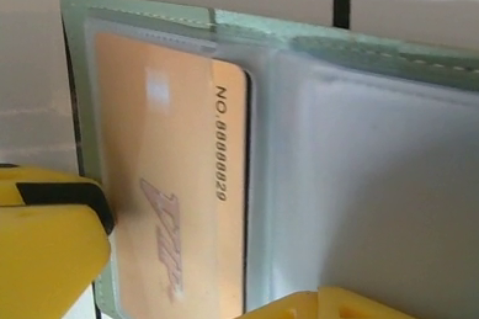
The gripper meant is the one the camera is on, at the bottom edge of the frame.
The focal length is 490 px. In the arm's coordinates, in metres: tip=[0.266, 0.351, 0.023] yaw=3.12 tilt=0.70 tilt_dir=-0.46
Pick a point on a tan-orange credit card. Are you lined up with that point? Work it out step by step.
Tan-orange credit card: pixel (173, 104)
Going straight down, the gripper lands at: (348, 294)
Offset right in the image ~ -0.040 m
Offset up in the image ~ 0.039 m
Image right, in the arm's axes = (cos(yaw), sin(yaw)) = (cos(3.12), sin(3.12)) = (-1.000, 0.022)
Image up, in the arm's axes = (-sin(yaw), cos(yaw)) = (-0.022, -1.000)
Move = offset right * image right + offset up * image up = -0.040 * (-1.000, 0.022) + 0.039 * (-0.022, -1.000) = (0.039, -0.040) m
New position = tip + move = (0.266, 0.351) + (0.039, -0.040) = (0.305, 0.311) m
Length of the move = sqrt(0.039**2 + (-0.040)**2) = 0.056 m
Lined up (within 0.02 m)? 0.056 >= 0.02, so no
